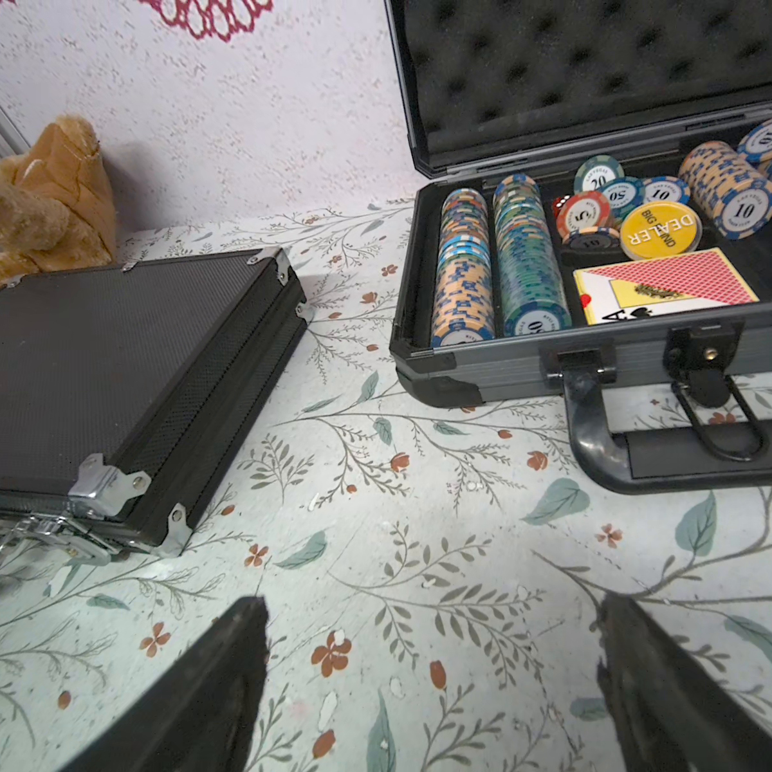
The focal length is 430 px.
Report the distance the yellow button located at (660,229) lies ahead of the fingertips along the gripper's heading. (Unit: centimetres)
Around 24.8 cm to go.
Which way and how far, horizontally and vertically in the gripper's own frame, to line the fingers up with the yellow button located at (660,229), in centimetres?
It's 15.4 cm to the right and 4.0 cm up.
